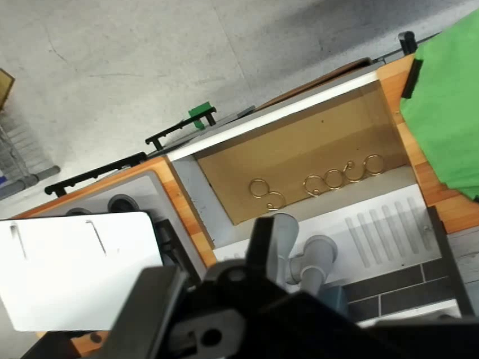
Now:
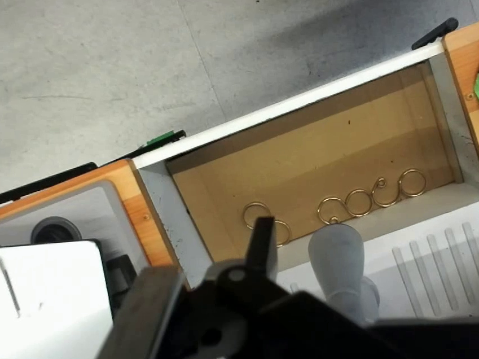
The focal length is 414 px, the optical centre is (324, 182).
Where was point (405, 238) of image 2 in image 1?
[354, 211]
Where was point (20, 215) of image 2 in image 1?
[99, 193]
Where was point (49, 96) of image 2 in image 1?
[109, 74]
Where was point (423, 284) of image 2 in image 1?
[368, 242]
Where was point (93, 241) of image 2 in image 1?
[145, 212]
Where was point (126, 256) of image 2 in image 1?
[167, 220]
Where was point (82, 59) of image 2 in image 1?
[132, 42]
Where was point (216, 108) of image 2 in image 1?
[242, 82]
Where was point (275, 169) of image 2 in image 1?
[271, 154]
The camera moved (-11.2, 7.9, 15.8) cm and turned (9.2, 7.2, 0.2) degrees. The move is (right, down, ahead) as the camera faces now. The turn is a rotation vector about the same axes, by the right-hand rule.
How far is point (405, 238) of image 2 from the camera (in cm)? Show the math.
Same point in image 1: (354, 211)
Lens distortion: small
With the camera's turn undone = (354, 211) rotated by (-9.2, -7.2, -0.2) degrees = (302, 279)
Shift in x = 302 - 405 = -103 px
Pixels from centre = 302 - 324 = -22 px
Depth = (focal length * move right - pixels from centre * move ahead) / shift = (414 * (-11.2) - (-22) * 15.8) / (-103) = (-4636.8 - (-347.6)) / (-103) = -4289.2 / (-103) = 41.6 cm
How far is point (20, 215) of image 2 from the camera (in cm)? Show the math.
Same point in image 1: (99, 193)
Lens distortion: small
With the camera's turn undone = (99, 193) rotated by (-9.2, -7.2, -0.2) degrees = (21, 265)
Shift in y = 265 - 215 = 50 px
Pixels from centre = 265 - 182 = 83 px
Depth = (focal length * move down - pixels from centre * move ahead) / shift = (414 * 7.9 - 83 * 15.8) / 50 = (3270.6 - 1311.4) / 50 = 1959.2 / 50 = 39.2 cm
